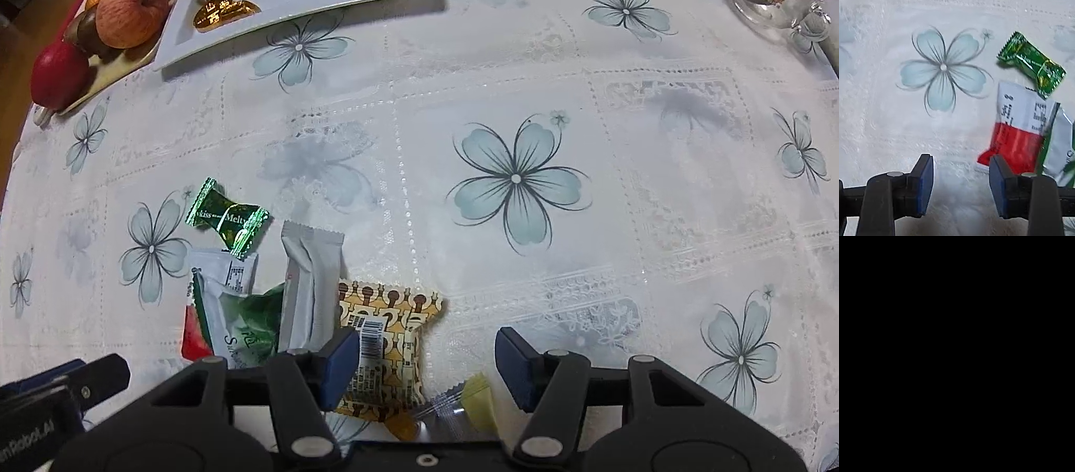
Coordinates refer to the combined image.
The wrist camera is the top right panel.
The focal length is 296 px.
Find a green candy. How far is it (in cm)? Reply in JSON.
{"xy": [1031, 63], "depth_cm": 24.0}
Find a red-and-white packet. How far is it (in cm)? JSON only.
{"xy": [1015, 131], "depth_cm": 22.8}
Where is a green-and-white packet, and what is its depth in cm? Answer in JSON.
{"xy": [1063, 151], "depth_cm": 19.8}
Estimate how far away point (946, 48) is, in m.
0.257
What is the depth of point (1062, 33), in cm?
26.6
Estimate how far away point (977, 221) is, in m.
0.218
